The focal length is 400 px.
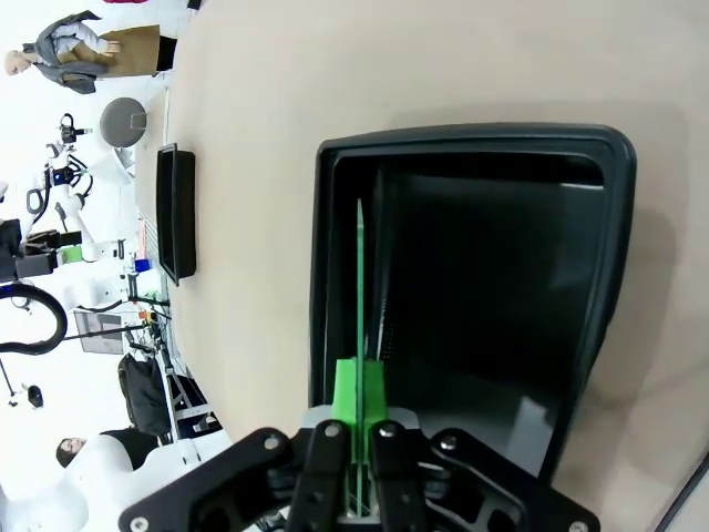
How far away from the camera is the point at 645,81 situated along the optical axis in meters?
0.087

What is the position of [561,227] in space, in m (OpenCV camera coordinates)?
(0.070, -0.017, 0.121)

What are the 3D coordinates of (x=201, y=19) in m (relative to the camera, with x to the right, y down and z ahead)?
(-0.212, -0.359, 0.442)

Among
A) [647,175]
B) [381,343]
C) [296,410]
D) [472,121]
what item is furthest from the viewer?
[296,410]

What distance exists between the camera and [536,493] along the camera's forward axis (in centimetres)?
8.2

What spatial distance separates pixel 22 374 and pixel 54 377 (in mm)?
276

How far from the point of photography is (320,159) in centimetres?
17.9

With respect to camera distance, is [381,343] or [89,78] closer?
[381,343]

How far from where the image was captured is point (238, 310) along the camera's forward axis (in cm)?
38.9

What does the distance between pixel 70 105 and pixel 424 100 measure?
325.0cm

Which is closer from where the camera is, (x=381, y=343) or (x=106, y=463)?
(x=381, y=343)

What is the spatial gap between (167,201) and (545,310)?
580 mm

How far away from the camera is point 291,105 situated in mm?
259

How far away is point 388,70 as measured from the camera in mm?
179

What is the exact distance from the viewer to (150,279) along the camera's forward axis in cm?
161.9

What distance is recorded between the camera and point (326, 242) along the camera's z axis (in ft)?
0.616

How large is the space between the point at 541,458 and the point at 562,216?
9.2cm

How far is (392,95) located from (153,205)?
1741 mm

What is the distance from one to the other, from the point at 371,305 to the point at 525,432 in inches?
3.96

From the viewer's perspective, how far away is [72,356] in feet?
7.803

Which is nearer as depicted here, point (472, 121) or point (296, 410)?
point (472, 121)

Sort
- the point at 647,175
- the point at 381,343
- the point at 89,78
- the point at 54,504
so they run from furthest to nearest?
the point at 89,78
the point at 54,504
the point at 381,343
the point at 647,175

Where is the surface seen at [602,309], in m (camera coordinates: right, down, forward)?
(0.063, 0.008, 0.087)
